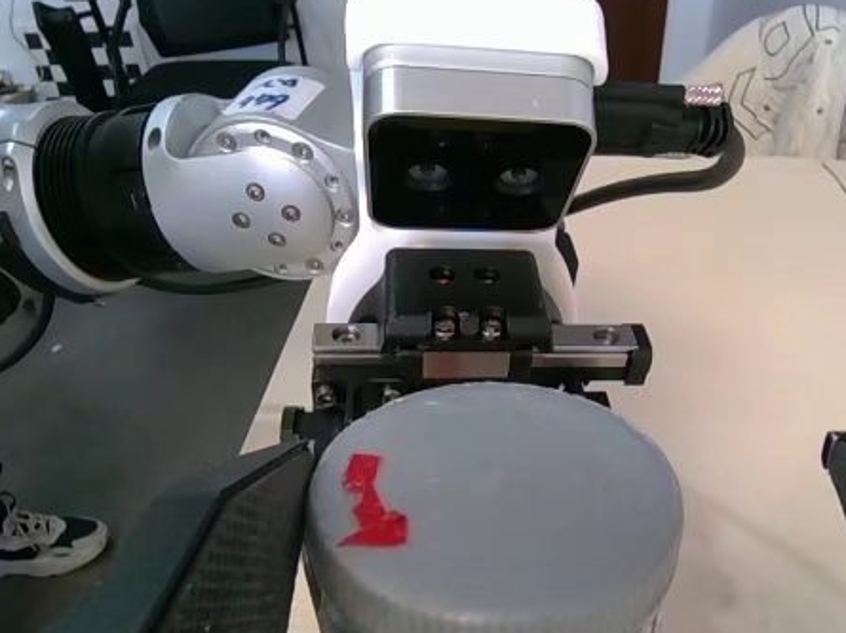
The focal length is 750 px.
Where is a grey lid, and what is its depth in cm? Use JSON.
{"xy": [540, 504], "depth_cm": 8.7}
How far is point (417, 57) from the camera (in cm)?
12.5
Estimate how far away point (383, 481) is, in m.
0.091
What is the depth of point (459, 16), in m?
0.126
